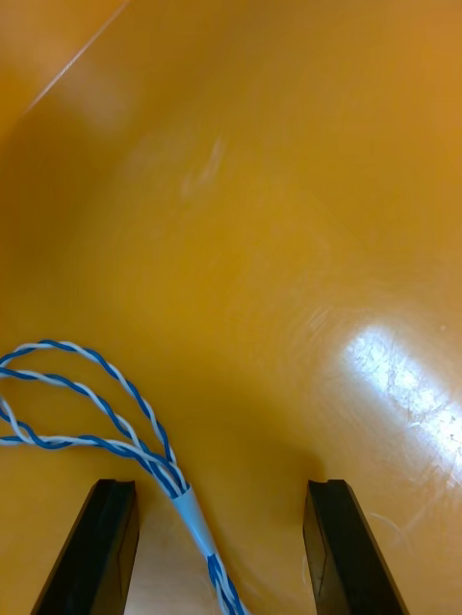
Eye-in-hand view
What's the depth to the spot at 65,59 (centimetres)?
9.4 cm

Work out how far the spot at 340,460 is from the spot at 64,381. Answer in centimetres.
7.8 cm

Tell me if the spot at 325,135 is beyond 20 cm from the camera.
No

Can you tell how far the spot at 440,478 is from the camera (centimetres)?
10.6 cm

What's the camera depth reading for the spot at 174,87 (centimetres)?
9.7 cm

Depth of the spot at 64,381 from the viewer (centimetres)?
10.0 cm

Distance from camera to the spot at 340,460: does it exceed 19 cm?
No

